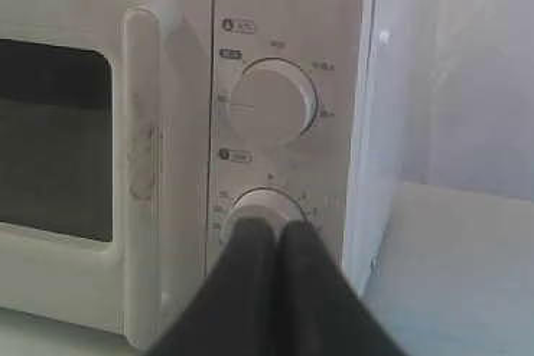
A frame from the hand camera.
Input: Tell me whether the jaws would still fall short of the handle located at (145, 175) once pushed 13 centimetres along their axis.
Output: Yep
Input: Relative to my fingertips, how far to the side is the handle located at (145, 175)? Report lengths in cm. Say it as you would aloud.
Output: Left by seven centimetres
